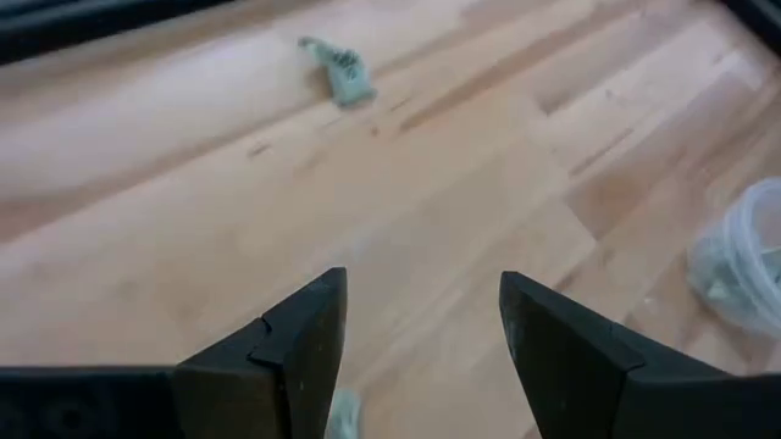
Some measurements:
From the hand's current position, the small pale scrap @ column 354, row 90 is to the left.
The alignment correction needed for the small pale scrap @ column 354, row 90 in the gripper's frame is 0.037 m to the left and 0.049 m up.
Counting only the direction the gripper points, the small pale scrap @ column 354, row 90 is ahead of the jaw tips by 0.176 m.
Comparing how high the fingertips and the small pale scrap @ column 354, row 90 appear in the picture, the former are lower.
